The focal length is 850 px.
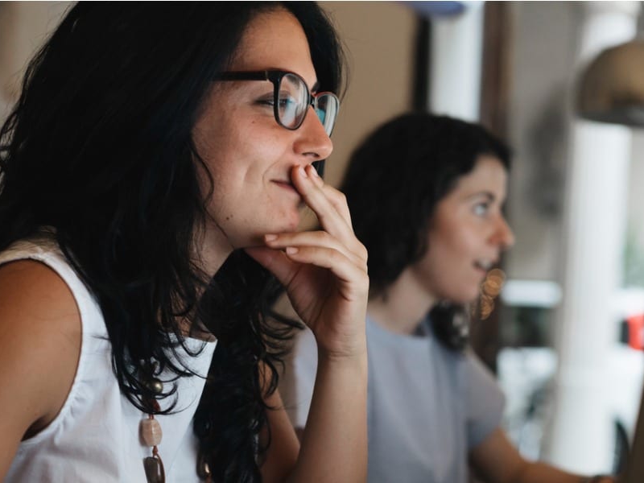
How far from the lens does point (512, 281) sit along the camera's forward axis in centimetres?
425

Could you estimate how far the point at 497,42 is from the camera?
13.5ft

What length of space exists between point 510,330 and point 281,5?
3248 millimetres

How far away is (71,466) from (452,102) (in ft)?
10.8

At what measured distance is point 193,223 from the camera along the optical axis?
1.16 m

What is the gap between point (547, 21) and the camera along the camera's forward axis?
4350mm

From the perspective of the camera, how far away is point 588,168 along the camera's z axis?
4.48m

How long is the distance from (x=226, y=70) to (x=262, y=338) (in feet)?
1.57

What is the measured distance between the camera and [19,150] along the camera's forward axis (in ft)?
3.79

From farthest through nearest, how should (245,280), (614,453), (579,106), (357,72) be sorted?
1. (614,453)
2. (357,72)
3. (579,106)
4. (245,280)

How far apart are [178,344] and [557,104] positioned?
366 cm

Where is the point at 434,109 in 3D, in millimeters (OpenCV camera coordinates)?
(523, -615, 4033)

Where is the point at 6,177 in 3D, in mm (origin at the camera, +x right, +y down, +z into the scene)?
(-436, -89, 1159)

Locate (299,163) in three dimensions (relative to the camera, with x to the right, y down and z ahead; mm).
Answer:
(-31, -108, 1173)

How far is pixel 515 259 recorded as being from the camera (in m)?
4.28

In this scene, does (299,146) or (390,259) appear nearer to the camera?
(299,146)

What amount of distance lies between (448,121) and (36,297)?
145 cm

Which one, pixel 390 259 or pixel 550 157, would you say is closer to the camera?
pixel 390 259

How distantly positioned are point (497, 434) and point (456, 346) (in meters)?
0.24

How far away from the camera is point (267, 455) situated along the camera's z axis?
1.42m

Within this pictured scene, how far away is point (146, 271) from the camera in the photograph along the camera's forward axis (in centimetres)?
109

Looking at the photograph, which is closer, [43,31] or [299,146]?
[299,146]

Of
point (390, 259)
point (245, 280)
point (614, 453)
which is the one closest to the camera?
point (245, 280)
